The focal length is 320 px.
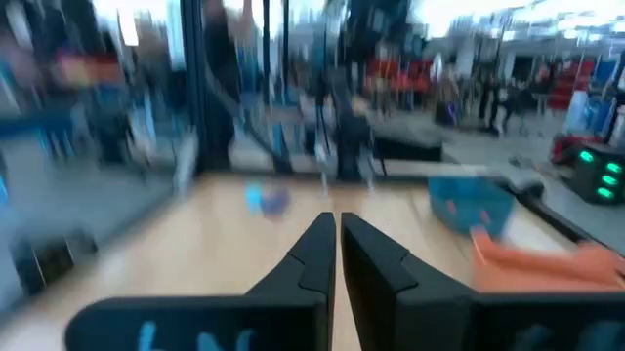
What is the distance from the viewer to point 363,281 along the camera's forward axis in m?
0.082

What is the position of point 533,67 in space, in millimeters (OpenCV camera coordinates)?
(3382, -1590, 4724)

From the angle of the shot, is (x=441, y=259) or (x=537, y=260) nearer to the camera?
(x=537, y=260)

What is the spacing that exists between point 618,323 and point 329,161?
767 millimetres

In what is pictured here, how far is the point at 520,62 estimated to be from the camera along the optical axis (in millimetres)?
4774

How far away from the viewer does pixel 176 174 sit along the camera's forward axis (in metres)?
0.790

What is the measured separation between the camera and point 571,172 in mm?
3616

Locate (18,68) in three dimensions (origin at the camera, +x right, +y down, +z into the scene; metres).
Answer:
(-2.590, -0.917, 2.758)

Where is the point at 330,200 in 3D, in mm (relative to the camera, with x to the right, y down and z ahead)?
(41, 59, 662)

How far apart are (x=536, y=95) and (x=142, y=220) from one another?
582.7 centimetres

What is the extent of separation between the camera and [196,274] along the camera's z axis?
15.87 inches

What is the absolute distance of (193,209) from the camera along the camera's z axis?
1.971ft

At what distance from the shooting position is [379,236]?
84 mm

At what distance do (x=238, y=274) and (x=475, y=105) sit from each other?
220.98 inches

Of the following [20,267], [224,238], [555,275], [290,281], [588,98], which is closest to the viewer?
[290,281]

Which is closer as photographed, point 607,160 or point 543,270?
point 543,270

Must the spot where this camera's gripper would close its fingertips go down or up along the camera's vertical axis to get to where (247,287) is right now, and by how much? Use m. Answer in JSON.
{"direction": "down", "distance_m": 0.122}

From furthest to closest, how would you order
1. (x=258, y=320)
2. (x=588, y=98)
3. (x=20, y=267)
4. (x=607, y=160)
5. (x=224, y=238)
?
(x=588, y=98)
(x=607, y=160)
(x=224, y=238)
(x=20, y=267)
(x=258, y=320)

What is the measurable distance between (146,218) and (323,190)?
35.8cm

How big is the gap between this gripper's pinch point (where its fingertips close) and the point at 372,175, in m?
0.649

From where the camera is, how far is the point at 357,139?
0.741 m

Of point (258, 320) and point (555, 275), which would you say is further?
point (555, 275)

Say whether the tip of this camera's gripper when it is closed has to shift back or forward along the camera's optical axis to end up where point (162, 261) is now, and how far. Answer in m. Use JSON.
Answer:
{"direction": "forward", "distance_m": 0.318}

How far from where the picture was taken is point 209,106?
0.749 meters

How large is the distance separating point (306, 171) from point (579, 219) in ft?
9.490

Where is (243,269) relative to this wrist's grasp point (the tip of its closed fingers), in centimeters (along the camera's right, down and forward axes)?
(-9.9, 11.0, 30.7)
